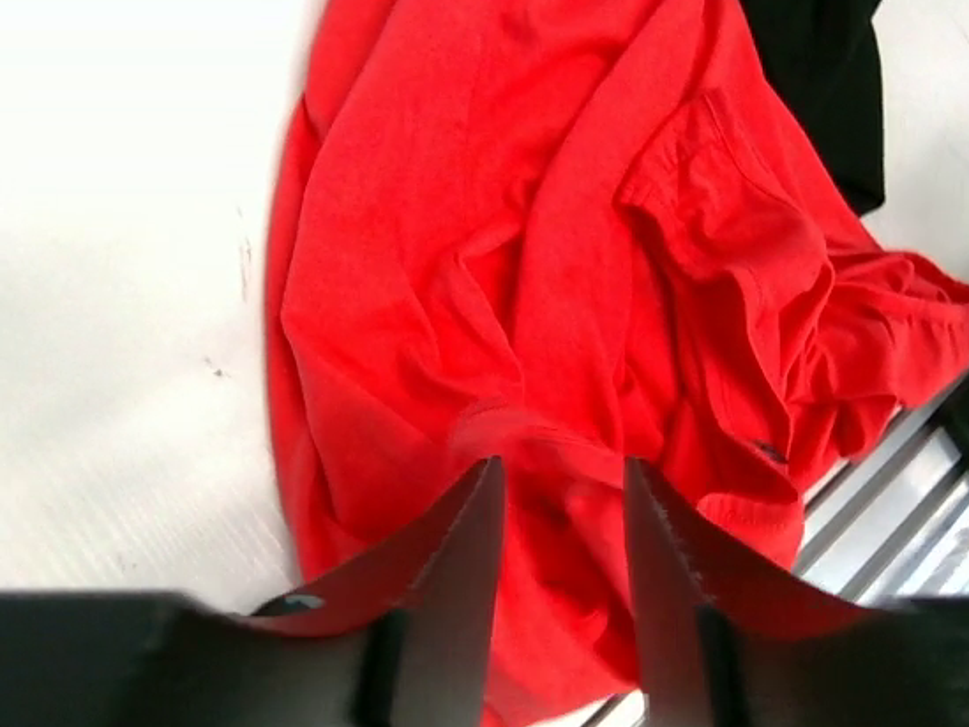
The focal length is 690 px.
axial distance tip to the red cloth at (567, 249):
15.8 cm.
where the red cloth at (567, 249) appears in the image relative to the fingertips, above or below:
Above.
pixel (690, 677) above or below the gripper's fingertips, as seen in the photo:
Below.
